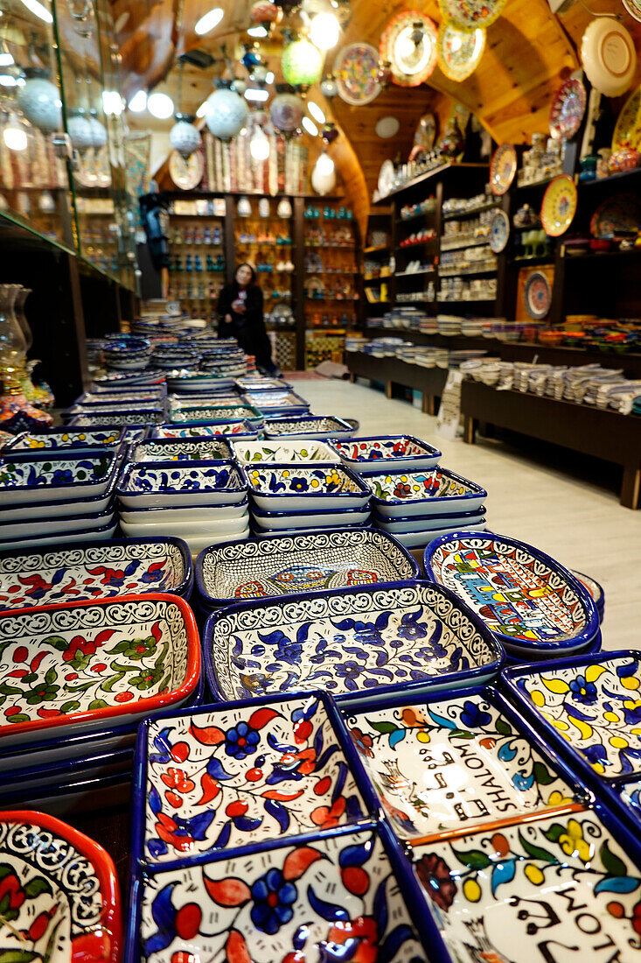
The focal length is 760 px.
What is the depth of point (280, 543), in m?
0.73
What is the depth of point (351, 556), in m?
0.73
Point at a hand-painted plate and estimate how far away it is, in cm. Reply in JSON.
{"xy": [409, 50], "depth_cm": 245.9}
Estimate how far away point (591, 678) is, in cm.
52.7
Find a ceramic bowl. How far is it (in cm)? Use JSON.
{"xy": [348, 643], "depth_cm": 60.1}
